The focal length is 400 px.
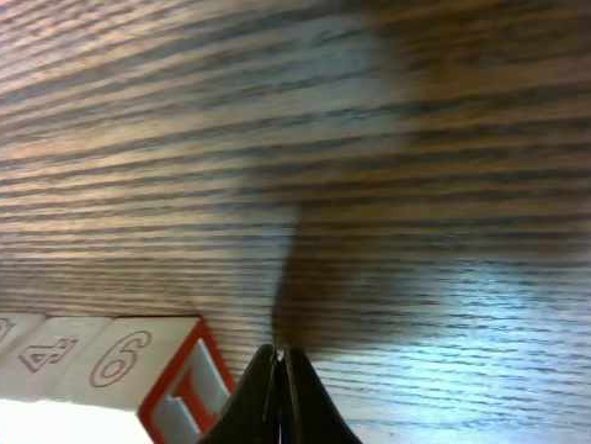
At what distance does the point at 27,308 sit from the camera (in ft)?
0.417

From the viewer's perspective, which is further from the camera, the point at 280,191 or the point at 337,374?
the point at 337,374

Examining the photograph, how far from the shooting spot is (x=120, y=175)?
0.088m

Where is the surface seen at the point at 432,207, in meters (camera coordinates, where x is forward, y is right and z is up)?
(0.072, 0.024, 0.003)

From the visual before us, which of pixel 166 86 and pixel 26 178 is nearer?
pixel 166 86

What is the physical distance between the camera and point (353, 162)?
0.072 metres

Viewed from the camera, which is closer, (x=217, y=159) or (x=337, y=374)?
(x=217, y=159)

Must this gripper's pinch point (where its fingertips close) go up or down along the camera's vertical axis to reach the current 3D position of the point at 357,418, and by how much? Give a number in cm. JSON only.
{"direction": "down", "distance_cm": 1.8}

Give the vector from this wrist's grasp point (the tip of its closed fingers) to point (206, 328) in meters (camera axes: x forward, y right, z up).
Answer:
(0.010, -0.019, 0.006)

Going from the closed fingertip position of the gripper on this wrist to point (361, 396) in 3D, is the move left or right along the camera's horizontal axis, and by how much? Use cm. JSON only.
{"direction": "right", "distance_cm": 2.1}

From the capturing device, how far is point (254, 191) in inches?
3.17

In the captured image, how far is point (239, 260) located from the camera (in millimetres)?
91

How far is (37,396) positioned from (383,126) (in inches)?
3.87

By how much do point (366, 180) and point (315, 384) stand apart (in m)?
0.038

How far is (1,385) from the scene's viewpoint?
0.099 m

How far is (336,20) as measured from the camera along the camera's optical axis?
0.061 m

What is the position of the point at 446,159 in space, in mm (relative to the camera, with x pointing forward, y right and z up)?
(67, 25, 10)

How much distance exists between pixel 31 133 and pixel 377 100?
0.079 m

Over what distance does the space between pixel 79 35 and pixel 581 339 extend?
11.1 cm

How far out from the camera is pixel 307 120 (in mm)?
70

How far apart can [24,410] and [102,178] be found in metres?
0.060

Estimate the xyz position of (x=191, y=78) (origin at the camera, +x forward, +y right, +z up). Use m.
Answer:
(0.072, -0.019, 0.026)

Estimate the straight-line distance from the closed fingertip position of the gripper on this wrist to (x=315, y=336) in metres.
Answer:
0.012

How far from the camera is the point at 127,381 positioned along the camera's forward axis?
0.089 meters

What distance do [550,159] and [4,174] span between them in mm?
120
